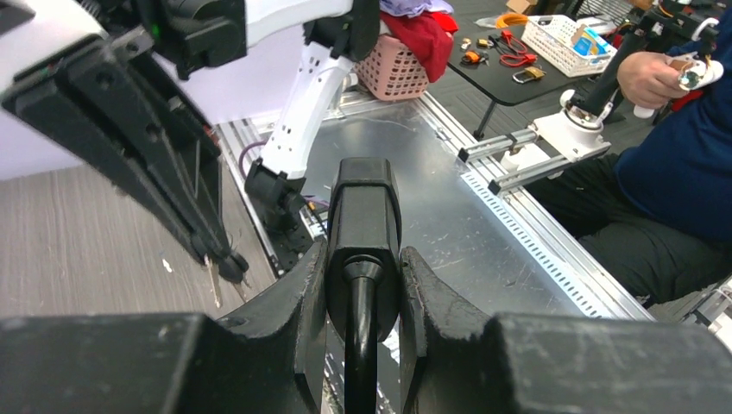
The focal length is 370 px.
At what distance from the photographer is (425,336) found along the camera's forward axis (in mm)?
71

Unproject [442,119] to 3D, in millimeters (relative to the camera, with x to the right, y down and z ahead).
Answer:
(205, -240, 997)

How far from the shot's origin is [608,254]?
0.793 m

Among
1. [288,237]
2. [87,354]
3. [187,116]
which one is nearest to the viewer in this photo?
[87,354]

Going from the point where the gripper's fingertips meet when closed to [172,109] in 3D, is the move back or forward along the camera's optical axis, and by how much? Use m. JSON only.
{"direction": "forward", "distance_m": 0.076}

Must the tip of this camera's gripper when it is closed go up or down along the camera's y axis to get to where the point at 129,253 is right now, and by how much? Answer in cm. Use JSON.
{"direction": "down", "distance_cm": 5.4}

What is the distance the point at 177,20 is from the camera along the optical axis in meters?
0.279

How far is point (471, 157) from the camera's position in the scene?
0.889 meters

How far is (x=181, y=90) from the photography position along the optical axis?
237 millimetres

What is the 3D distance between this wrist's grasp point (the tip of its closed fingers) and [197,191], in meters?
0.130

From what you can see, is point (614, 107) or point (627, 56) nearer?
point (627, 56)

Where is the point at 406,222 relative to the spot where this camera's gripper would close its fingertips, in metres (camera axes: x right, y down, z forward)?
(0.083, 0.009, 0.594)

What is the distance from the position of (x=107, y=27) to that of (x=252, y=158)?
546 mm

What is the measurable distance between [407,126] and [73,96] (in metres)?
0.819

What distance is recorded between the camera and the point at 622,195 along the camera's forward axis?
0.943 meters

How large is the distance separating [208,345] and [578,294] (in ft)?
2.612

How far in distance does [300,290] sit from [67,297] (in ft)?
2.068

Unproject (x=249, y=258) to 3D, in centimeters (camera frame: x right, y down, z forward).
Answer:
(-19.8, 8.4, 63.9)

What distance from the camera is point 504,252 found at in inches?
29.03

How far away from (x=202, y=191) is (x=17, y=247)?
57.2 centimetres

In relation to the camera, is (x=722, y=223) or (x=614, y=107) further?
(x=614, y=107)

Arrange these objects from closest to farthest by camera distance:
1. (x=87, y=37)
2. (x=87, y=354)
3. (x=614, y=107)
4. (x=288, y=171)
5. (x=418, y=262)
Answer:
(x=87, y=354)
(x=418, y=262)
(x=87, y=37)
(x=288, y=171)
(x=614, y=107)

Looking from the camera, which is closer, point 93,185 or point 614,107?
point 93,185

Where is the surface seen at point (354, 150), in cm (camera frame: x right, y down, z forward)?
(-2.6, -13.5, 85.9)

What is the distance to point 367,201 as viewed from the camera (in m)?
0.127

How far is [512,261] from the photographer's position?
0.726m

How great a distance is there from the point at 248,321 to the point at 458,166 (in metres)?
0.854
